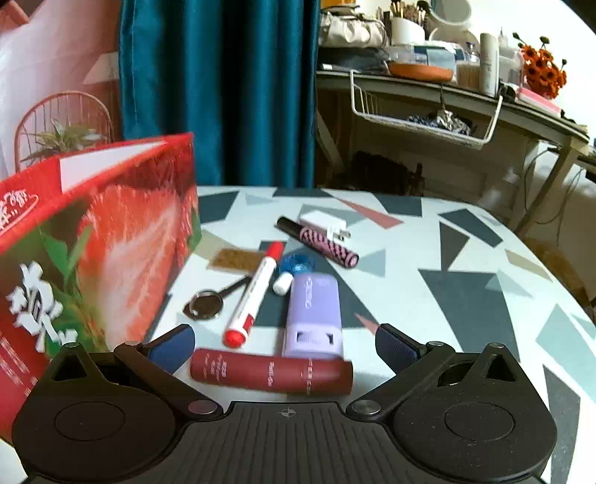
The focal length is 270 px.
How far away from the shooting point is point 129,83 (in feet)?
1.325

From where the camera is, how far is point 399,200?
0.488 meters

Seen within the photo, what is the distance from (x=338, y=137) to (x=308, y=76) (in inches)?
18.35

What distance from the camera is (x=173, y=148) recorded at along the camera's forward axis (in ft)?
0.750

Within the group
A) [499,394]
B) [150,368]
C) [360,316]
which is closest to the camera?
[499,394]

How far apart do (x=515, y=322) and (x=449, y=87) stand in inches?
19.64

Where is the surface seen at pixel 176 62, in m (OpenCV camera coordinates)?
(-0.203, -0.371, 0.397)

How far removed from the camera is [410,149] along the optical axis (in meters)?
1.017

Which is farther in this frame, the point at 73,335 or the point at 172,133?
the point at 172,133

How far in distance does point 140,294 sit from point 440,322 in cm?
25.4

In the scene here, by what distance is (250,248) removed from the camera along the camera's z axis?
32.2cm

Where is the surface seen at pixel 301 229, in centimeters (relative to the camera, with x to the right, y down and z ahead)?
(2.1, -3.8, 33.9)

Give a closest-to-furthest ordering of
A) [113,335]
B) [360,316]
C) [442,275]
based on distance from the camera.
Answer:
1. [113,335]
2. [360,316]
3. [442,275]

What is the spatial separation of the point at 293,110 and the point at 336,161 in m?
0.476

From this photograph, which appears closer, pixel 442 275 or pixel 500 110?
pixel 442 275

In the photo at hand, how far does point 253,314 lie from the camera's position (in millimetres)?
217

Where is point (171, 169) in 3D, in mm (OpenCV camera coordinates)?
(-103, -82, 230)

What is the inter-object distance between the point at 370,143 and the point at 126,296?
45.91 inches

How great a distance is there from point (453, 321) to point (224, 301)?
211 mm

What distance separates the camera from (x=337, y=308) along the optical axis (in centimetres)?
21.3

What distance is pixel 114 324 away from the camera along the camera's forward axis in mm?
155

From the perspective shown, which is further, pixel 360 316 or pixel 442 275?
pixel 442 275

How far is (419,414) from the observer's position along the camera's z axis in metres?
0.050
